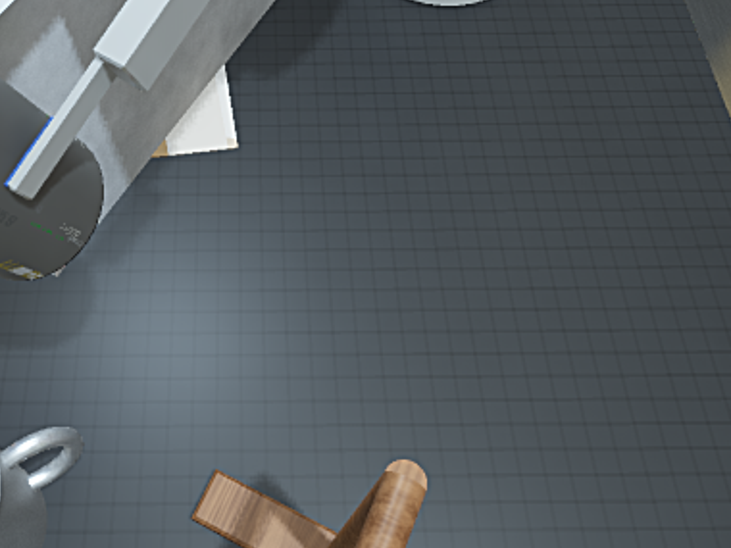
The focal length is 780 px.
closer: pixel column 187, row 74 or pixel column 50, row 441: pixel column 50, row 441
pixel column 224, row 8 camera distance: 54.5cm
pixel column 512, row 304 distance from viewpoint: 54.2cm
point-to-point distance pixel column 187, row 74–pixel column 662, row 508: 40.6cm
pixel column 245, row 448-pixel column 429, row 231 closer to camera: pixel column 245, row 448
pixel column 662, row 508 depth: 50.0cm
